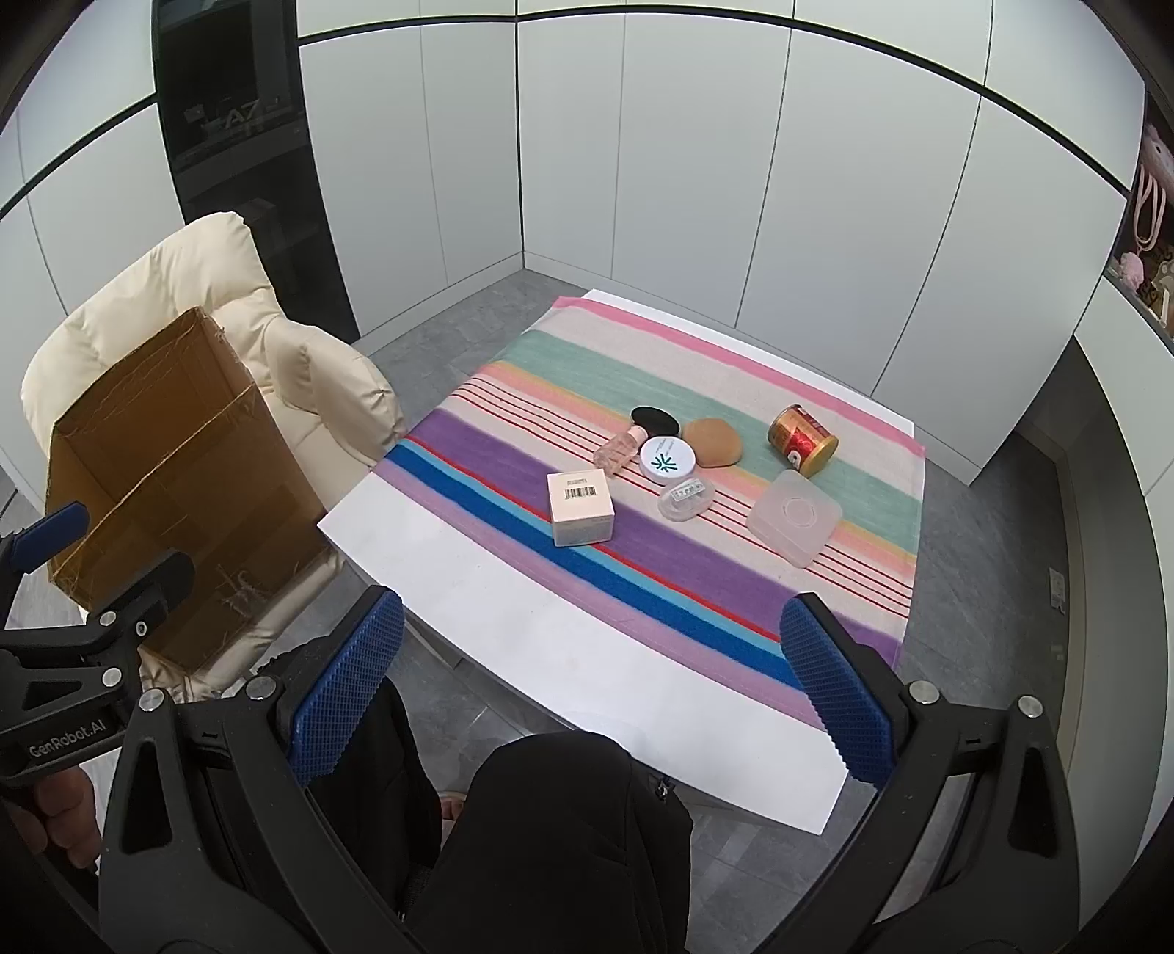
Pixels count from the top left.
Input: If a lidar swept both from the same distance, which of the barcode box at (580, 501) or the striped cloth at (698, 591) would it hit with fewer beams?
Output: the barcode box
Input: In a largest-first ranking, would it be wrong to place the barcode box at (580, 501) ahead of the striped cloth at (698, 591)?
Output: yes
